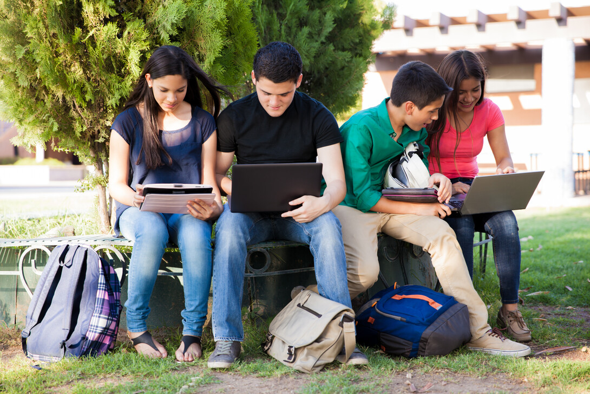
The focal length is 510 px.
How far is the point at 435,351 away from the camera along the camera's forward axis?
9.07 ft

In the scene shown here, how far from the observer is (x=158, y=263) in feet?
9.23

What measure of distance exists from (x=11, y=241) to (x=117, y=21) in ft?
5.38

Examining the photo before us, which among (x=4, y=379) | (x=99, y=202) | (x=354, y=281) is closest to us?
(x=4, y=379)

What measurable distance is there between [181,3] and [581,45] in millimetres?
14203

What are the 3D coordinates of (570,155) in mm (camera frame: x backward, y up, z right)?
(-11562, 936, 6277)

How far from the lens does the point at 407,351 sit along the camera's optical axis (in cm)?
278

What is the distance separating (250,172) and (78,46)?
1681 millimetres

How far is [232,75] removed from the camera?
3.90 m

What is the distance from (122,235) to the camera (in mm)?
3186

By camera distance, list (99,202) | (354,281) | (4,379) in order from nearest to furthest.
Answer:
1. (4,379)
2. (354,281)
3. (99,202)

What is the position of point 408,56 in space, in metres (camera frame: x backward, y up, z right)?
(-15.58, 4.30, 3.49)

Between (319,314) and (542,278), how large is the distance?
2982 millimetres

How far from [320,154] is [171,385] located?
1.57 meters

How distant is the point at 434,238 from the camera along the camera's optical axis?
3.10 meters

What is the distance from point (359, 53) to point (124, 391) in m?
4.50

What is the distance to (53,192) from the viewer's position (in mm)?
15156

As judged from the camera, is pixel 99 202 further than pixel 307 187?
Yes

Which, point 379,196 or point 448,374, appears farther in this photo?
point 379,196

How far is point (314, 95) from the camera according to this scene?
223 inches

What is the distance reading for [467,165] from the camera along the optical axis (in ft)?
12.5

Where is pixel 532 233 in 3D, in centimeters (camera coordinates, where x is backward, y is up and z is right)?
(-722, -52, 337)

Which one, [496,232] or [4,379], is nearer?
[4,379]
